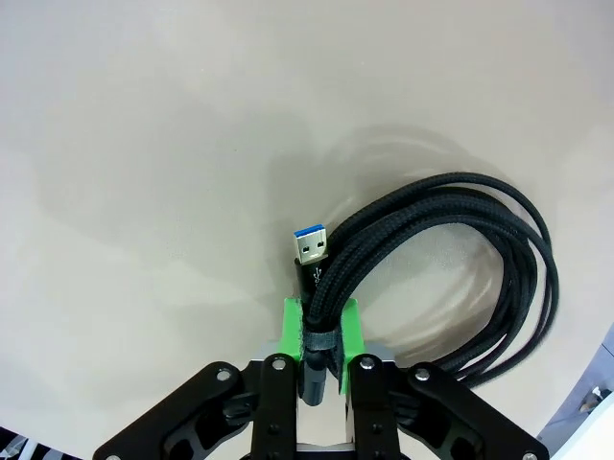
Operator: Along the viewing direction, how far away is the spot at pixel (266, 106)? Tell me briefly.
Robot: I'd estimate 12.6 centimeters.
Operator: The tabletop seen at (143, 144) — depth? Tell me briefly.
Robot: About 12.8 centimeters from the camera.
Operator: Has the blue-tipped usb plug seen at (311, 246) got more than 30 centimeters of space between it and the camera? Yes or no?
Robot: No.
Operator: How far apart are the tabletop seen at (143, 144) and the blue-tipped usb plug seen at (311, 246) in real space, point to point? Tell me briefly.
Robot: That's roughly 8.1 centimeters.
